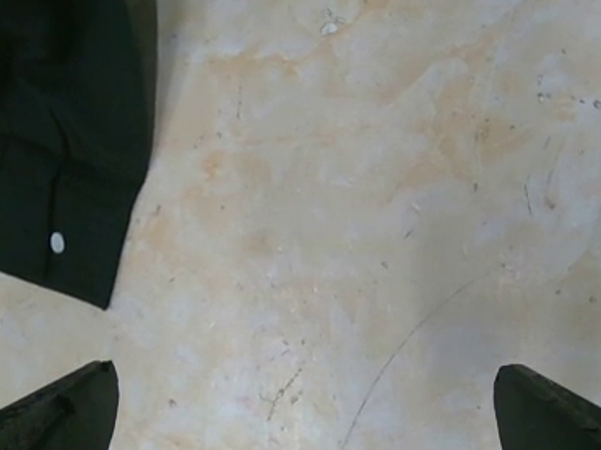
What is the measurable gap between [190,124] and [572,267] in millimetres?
197

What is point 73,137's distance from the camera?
1.175 feet

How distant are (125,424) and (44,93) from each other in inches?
7.24

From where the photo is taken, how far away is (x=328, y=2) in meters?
0.300

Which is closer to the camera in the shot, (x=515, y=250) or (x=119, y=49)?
(x=515, y=250)

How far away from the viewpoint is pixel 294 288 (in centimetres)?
29.9

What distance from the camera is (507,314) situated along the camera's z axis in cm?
25.2

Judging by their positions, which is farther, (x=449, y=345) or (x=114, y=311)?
(x=114, y=311)

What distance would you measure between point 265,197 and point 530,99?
126 millimetres

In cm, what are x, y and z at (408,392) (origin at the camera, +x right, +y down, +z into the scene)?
(4.7, 7.3, 27.0)

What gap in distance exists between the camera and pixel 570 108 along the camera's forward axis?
247mm

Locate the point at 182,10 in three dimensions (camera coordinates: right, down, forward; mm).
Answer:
(-60, -108, 340)

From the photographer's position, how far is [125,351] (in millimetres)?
347

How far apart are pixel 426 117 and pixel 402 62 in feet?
0.089

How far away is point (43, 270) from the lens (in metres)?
0.377

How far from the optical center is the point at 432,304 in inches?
10.52

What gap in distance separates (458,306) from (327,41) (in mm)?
134

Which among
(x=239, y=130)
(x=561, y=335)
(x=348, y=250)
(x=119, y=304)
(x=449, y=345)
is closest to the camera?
(x=561, y=335)

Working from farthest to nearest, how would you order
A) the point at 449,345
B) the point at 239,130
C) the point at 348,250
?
the point at 239,130
the point at 348,250
the point at 449,345

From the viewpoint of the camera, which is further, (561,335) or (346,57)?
(346,57)

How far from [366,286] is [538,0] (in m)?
0.135

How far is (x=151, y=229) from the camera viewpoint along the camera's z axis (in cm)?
34.3

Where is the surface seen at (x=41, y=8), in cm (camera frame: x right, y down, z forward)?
(-12.0, -9.9, 30.9)
